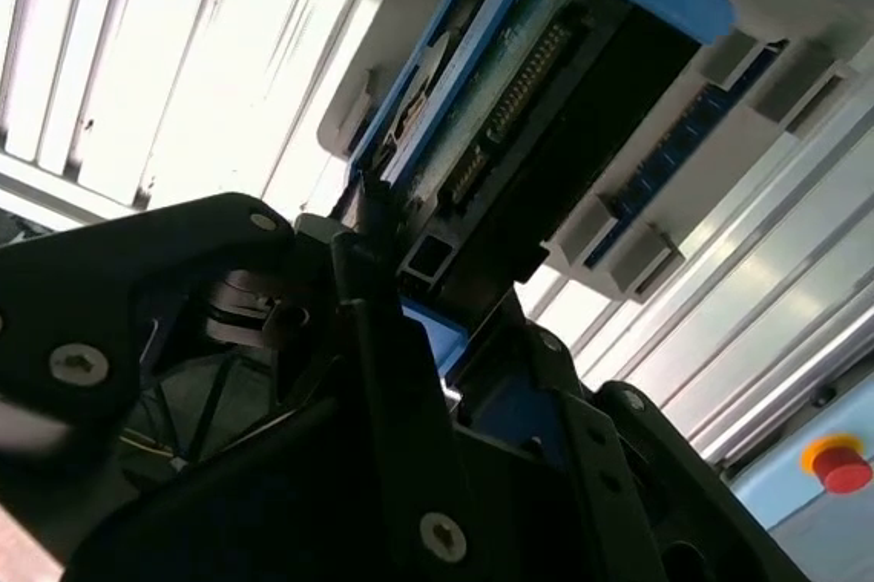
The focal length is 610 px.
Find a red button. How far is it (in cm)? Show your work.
Location: (842, 470)
Endpoints: (825, 486), (857, 454)
Apparent size = √((857 − 825)² + (486 − 454)²) = 45 px
Real size ≈ 2.8 cm
Depth = focal length × real size ÷ apparent size = 610 × 2.8 ÷ 45 = 38.0 cm
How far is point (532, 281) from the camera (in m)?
0.367
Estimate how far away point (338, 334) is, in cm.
9.6
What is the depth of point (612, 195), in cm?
32.6
